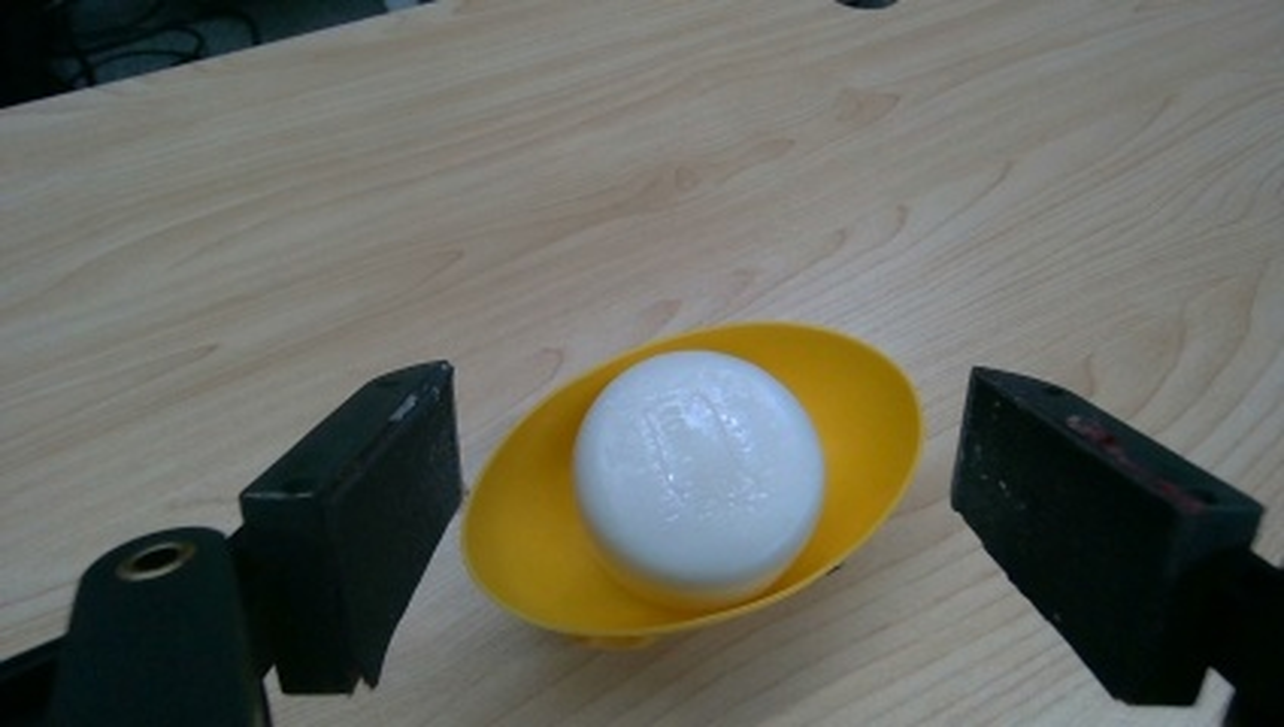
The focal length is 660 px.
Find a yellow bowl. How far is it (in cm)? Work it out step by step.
Position in the image: (537, 570)
Edge pixels: (463, 556), (914, 405)
Size in the image = √((914 - 463)² + (556 - 405)²) = 476 px
Real size ≈ 12.5 cm
Distance from the camera = focal length · real size / size in the image = 660 · 12.5 / 476 = 17.3 cm
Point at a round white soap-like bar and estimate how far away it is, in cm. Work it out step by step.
Position in the image: (698, 446)
Edge pixels: (699, 352), (699, 604)
Size in the image = 604 - 352 = 252 px
Real size ≈ 6.4 cm
Distance from the camera = focal length · real size / size in the image = 660 · 6.4 / 252 = 16.8 cm
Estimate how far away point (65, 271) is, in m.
0.26
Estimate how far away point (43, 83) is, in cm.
126.1
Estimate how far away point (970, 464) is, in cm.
9.2
